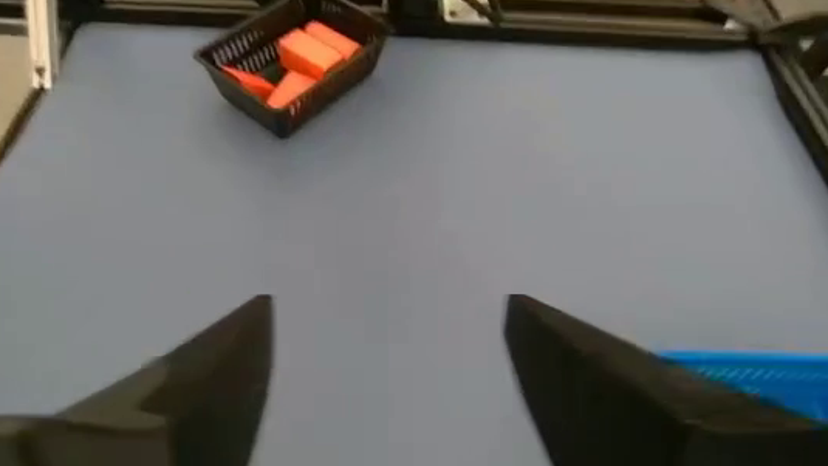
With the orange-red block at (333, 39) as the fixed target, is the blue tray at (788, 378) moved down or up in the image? up
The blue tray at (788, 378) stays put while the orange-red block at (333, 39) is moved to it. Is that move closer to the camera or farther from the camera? closer
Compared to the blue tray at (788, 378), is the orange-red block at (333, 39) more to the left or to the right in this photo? left
